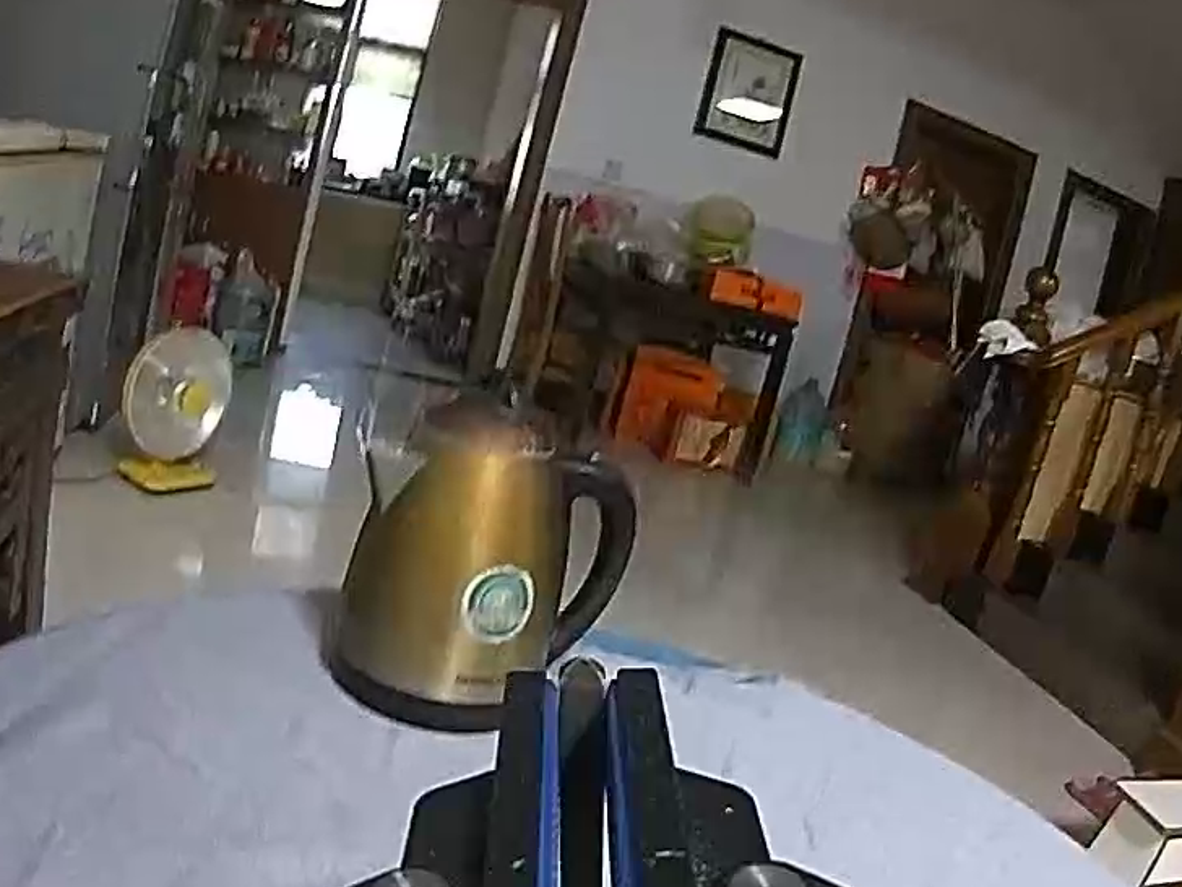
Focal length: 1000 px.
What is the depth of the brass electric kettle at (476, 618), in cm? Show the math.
Physical size: about 21.6 cm
Edge pixels: (457, 731), (511, 414)
Apparent size = sqrt((511 - 457)^2 + (731 - 414)^2) = 322 px
Depth = focal length * physical size / apparent size = 1000 * 21.6 / 322 = 67.1 cm
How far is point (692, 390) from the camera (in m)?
4.364
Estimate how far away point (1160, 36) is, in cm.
439.4
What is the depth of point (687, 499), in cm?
379.5
